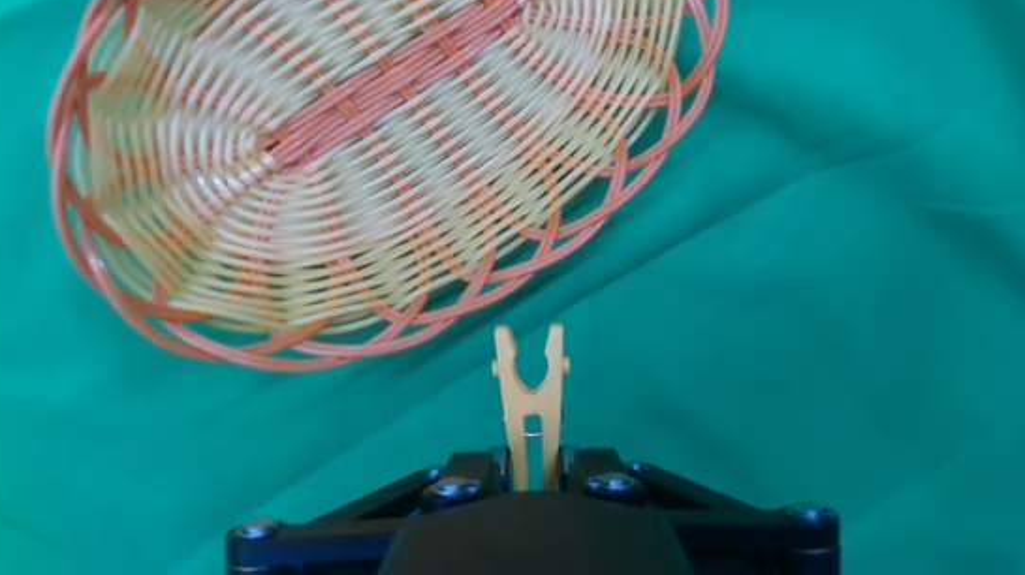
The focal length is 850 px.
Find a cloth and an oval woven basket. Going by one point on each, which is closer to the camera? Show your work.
Cloth: at (851, 305), depth ~ 38.7 cm
Oval woven basket: at (378, 96), depth ~ 28.0 cm
Compare the depths: 28.0 < 38.7
Closer: oval woven basket
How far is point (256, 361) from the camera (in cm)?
24.9
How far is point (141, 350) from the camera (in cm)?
27.6
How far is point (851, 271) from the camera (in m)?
0.383
